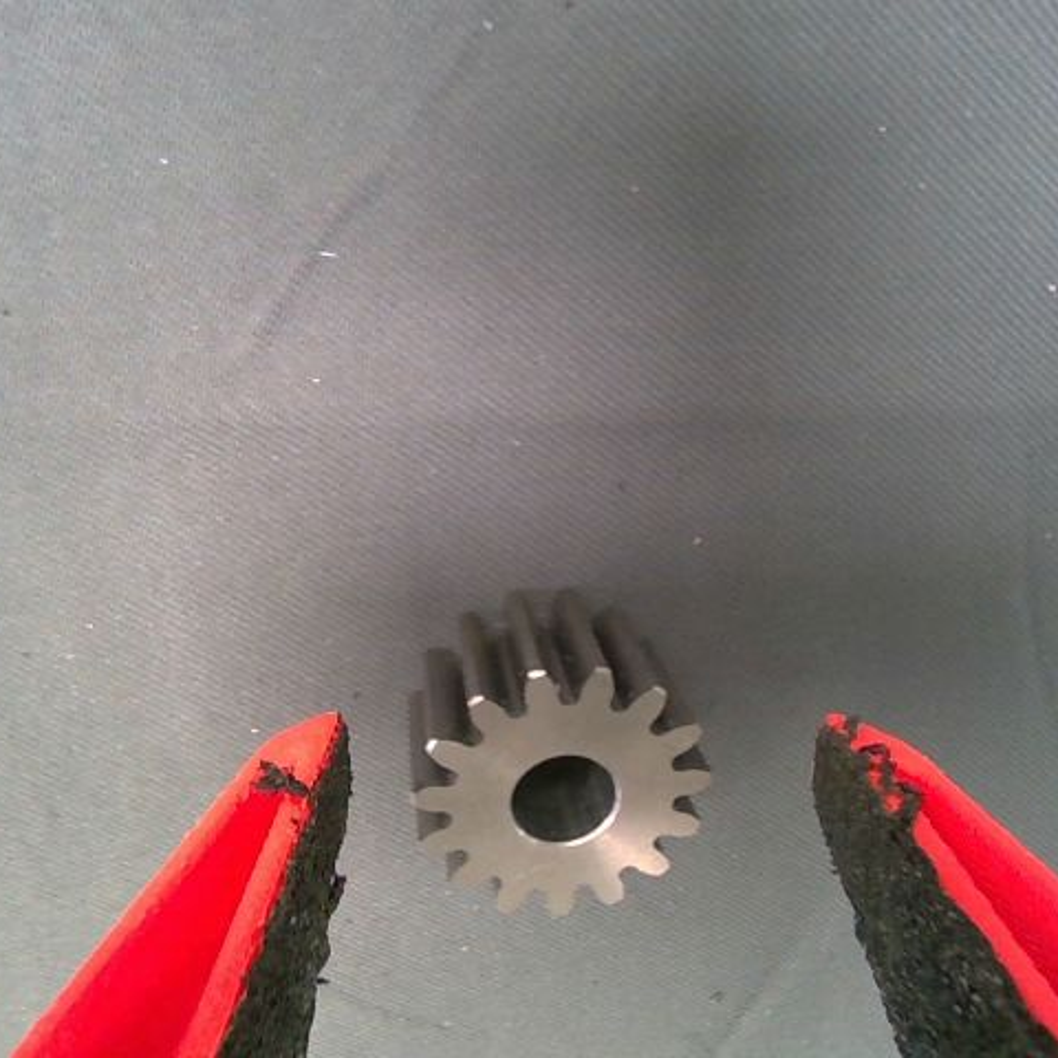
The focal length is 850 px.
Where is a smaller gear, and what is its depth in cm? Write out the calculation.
Location: (558, 761)
Edges: (528, 597), (579, 888)
Size in the image = √((579 − 528)² + (888 − 597)²) = 295 px
True size ≈ 4.5 cm
Distance = focal length × true size ÷ size in the image = 850 × 4.5 ÷ 295 = 13.0 cm
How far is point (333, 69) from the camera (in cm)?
10.8
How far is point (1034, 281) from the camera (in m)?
0.129
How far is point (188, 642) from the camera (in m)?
0.133
